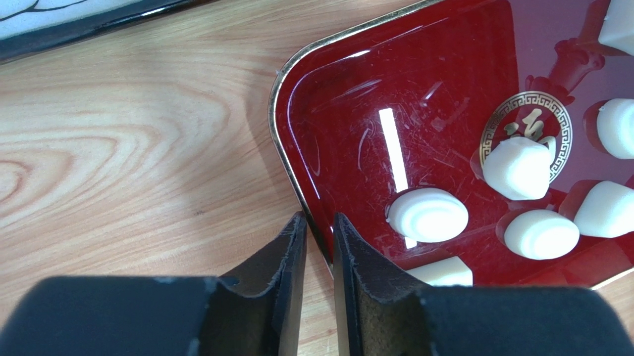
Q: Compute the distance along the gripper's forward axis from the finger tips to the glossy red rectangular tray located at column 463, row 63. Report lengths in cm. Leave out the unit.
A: 5.9
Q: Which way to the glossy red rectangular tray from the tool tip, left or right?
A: right
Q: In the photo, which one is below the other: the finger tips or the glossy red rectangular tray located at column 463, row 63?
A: the finger tips
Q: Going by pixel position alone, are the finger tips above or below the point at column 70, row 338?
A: above
